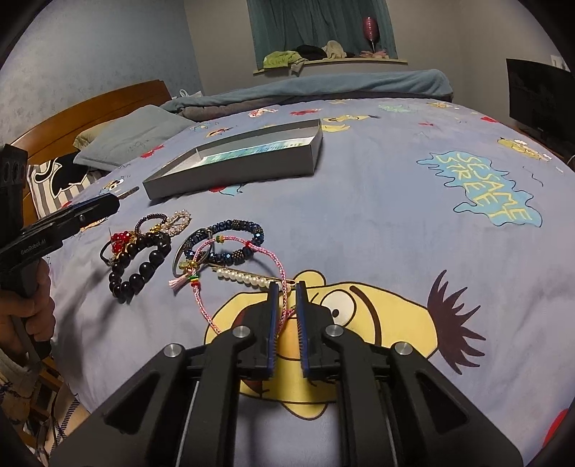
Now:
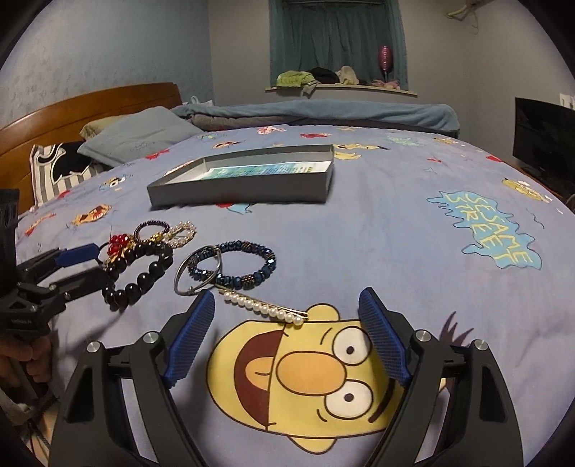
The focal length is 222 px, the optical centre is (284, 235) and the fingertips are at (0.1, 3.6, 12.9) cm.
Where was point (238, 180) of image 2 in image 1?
[229, 163]
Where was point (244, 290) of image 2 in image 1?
[235, 265]
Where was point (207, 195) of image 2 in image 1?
[201, 182]
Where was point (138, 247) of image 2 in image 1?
[139, 240]
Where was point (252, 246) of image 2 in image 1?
[241, 224]
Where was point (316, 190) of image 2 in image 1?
[304, 163]
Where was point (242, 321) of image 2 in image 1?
[234, 294]
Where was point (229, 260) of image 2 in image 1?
[220, 239]
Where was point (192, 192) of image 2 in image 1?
[186, 181]
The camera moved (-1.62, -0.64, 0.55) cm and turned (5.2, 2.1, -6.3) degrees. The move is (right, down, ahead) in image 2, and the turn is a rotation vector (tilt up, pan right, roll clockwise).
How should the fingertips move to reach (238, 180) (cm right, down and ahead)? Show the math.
Match in image 1: (229, 163)
Lens distortion: too large to triangulate
Estimated depth: about 26.4 cm
Right of the camera: about -5.7 cm
Down from the camera: about -6.9 cm
From the fingertips = (right, down, depth) - fingertips = (-5.7, -6.9, 26.4) - (0.1, 3.6, 12.9) = (-5.8, -10.5, 13.5) cm
Between the fingers? no
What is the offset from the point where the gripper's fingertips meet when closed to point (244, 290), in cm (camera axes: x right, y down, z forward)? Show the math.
Match in image 1: (235, 265)
Lens distortion: small
Without the rotation = (235, 265) rotated by (-5.2, -2.1, 6.3) degrees = (221, 280)
Shift in x = 221 - 244 = -23 px
Pixels from centre = 221 - 284 = -63 px
Depth = (focal length * move right - pixels from centre * move ahead) / shift = (222 * (-1.62) - (-63) * 0.55) / (-23) = (-359.64 - (-34.65)) / (-23) = -324.99 / (-23) = 14.1 cm
Right of the camera: about -2.7 cm
Down from the camera: about 3.6 cm
From the fingertips = (right, down, depth) - fingertips = (-2.7, 3.6, 14.1) - (0.1, 3.6, 12.9) = (-2.8, 0.0, 1.2) cm
Between the fingers? maybe
